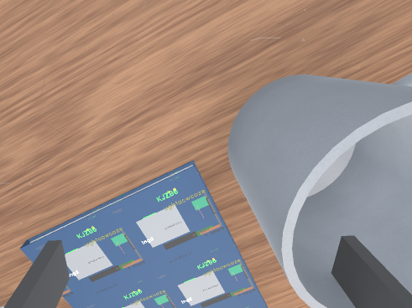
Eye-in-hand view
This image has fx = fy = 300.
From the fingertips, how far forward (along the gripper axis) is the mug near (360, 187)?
4.7 cm
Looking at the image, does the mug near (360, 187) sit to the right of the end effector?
yes
